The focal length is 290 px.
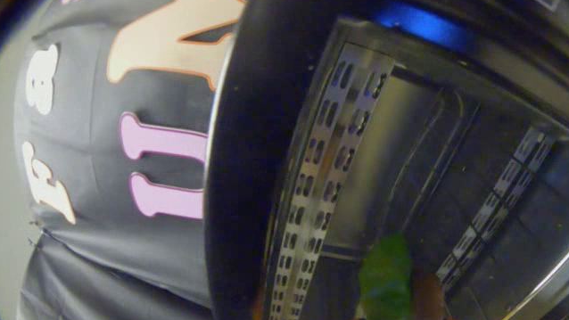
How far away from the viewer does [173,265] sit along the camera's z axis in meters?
0.790

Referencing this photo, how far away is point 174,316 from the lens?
744 mm

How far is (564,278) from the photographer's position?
91 mm

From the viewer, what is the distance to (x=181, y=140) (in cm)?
63.4

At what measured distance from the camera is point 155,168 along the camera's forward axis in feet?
2.234

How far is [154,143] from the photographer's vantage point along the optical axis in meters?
0.641

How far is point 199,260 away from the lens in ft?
2.564

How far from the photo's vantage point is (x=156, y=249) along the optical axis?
0.785 meters

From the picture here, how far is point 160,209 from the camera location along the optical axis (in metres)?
0.750
